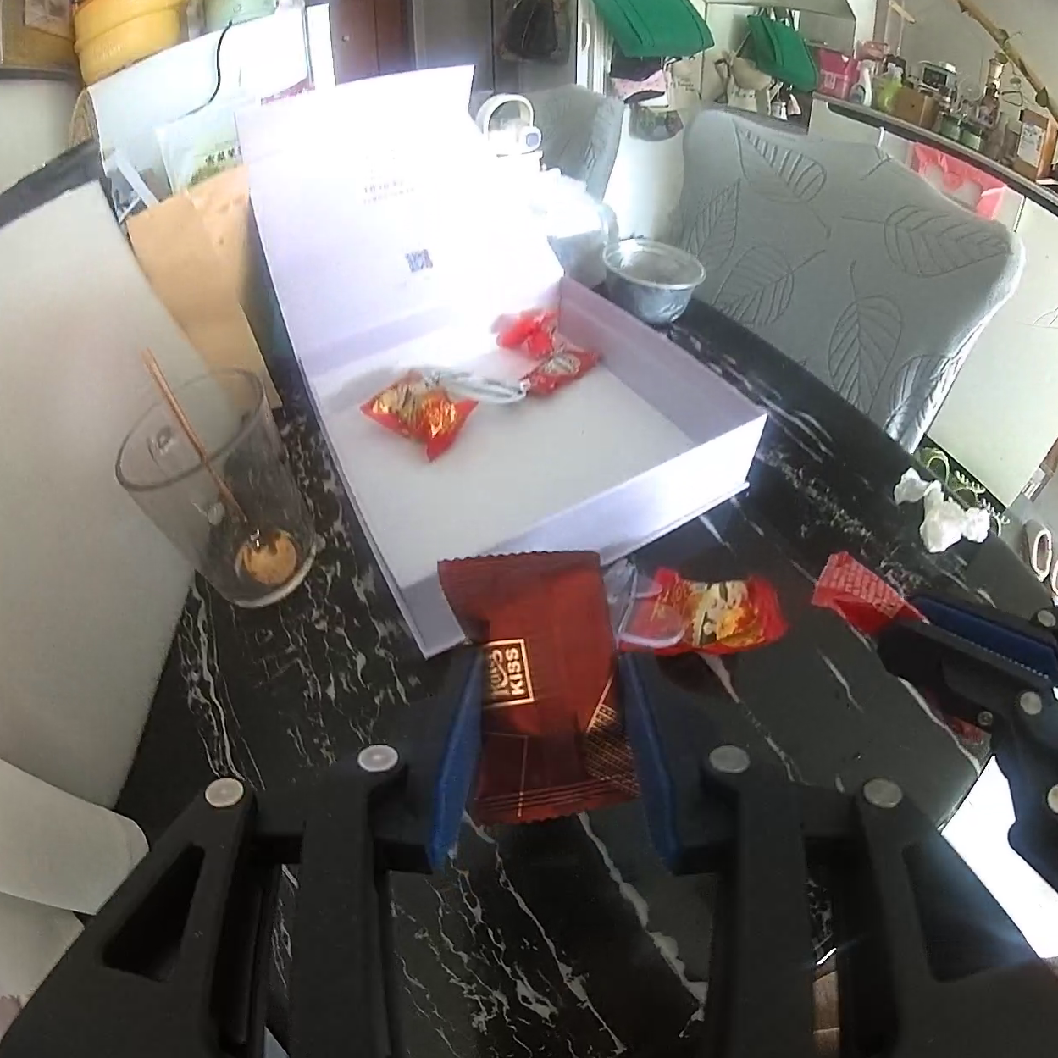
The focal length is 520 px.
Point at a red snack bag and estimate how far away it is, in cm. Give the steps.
Location: (414, 408)
Edges: (400, 433), (435, 384)
Size in the image = √((435 − 400)² + (433 − 384)²) = 60 px
Real size ≈ 4.0 cm
Distance = focal length × real size / size in the image = 520 × 4.0 / 60 = 34.7 cm
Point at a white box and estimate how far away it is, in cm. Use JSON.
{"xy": [358, 186], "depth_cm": 35.0}
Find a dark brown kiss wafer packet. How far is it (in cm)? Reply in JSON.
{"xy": [556, 749], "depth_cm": 10.7}
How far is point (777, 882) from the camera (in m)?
0.049
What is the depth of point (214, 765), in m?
0.200
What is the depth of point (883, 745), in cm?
20.9
